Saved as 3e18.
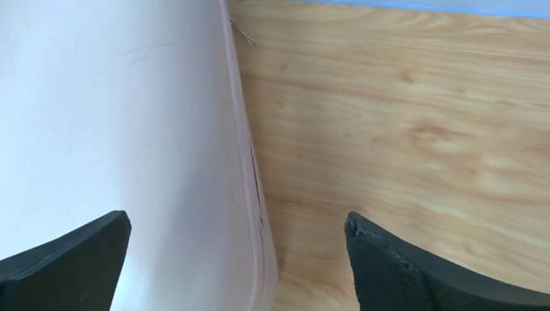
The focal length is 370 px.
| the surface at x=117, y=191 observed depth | 9.1 inches |
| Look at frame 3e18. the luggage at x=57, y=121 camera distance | 10.2 inches |
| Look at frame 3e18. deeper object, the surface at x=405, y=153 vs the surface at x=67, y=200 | The surface at x=405, y=153 |
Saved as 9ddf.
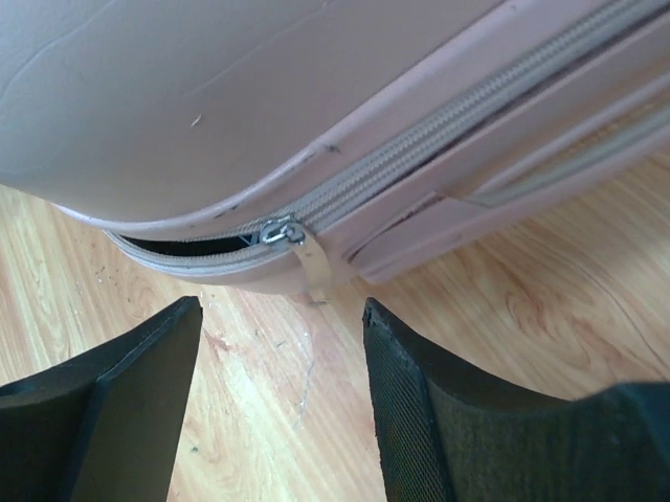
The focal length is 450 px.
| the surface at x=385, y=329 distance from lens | 4.4 inches |
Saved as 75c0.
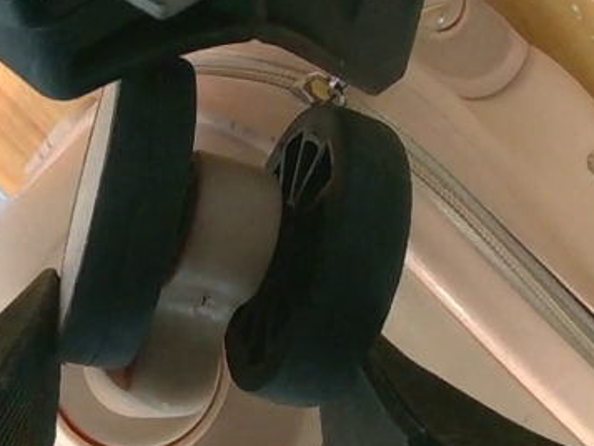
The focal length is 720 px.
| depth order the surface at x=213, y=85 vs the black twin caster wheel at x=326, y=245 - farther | The surface at x=213, y=85 |
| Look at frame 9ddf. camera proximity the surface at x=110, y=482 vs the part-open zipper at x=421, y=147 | The surface at x=110, y=482 |
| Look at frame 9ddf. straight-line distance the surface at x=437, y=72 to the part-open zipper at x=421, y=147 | 0.8 inches |
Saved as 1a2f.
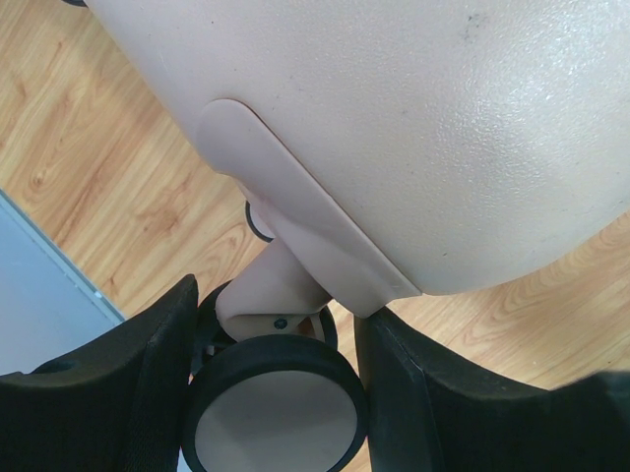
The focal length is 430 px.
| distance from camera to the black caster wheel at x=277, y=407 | 4.4 inches |
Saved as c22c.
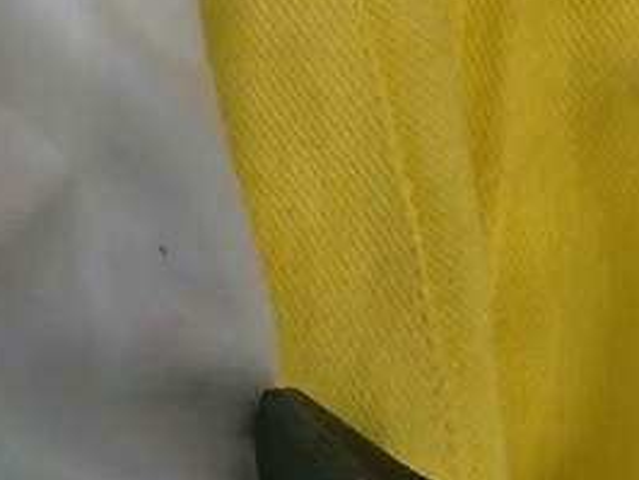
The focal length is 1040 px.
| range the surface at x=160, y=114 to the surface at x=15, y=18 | 0.8 inches |
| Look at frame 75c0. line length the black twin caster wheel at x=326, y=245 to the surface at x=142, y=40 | 1.5 inches |
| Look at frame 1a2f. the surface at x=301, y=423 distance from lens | 4.6 inches |
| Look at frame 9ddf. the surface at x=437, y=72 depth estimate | 3.8 inches |
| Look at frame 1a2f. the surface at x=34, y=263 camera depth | 17.6 inches |
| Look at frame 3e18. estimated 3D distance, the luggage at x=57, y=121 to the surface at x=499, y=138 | 16.3 inches |
